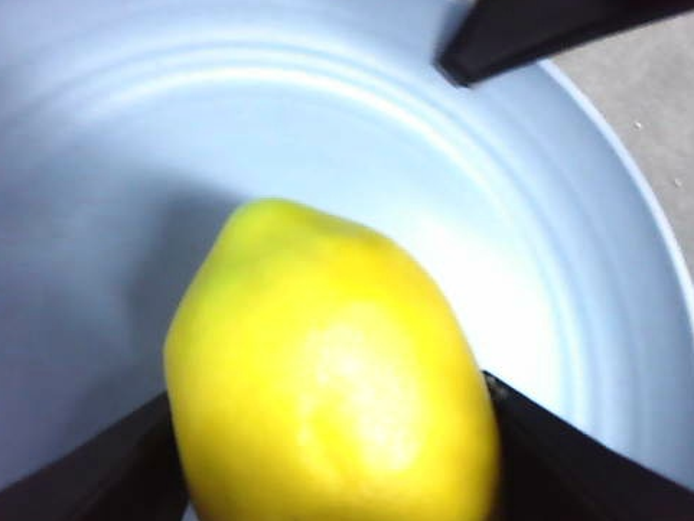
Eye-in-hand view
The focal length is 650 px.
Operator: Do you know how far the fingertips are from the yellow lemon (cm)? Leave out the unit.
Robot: 4.1
